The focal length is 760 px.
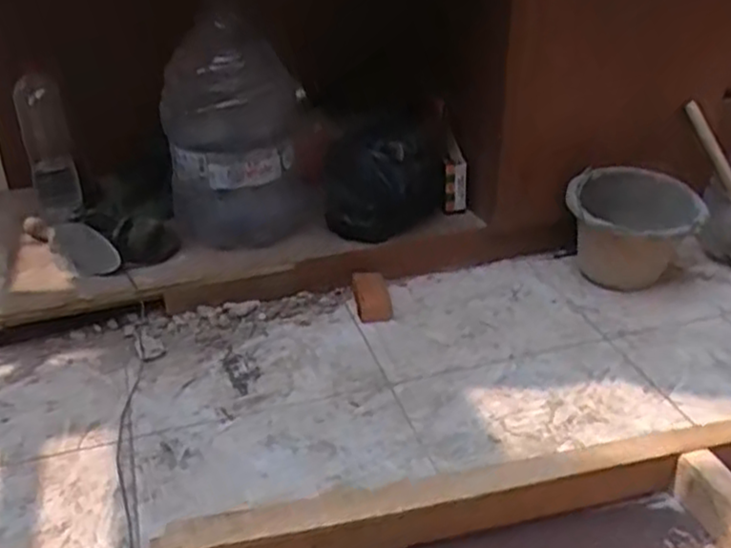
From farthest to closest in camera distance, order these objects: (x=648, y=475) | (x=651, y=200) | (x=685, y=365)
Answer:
(x=651, y=200) > (x=685, y=365) > (x=648, y=475)

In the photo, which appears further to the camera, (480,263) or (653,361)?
(480,263)

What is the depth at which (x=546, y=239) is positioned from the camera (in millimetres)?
1562

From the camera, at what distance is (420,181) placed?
58.72 inches

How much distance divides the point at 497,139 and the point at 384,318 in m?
0.439

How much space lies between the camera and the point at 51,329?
4.229 feet

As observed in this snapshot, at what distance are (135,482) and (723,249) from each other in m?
1.148

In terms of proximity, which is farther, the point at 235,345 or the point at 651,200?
the point at 651,200

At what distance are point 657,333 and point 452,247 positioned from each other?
426mm

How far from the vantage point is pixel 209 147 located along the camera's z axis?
142.9 cm

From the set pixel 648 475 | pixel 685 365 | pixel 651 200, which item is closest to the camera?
pixel 648 475

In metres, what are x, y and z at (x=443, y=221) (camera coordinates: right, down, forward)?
(0.157, -0.105, 1.534)

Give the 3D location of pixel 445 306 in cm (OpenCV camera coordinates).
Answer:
(14.5, 6.0, 139.1)

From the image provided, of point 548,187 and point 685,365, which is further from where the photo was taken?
point 548,187

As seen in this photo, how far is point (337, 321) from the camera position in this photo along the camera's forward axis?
4.449ft

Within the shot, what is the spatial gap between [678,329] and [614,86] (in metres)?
0.473

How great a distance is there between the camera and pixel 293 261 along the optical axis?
1384 millimetres

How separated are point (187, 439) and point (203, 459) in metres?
0.052

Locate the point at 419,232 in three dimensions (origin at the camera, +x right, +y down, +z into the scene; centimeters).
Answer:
(10.7, -8.2, 150.8)

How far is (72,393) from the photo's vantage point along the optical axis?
3.903ft

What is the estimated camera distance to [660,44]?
1.428 m

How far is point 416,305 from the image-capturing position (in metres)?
1.415

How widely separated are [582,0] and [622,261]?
0.473 meters
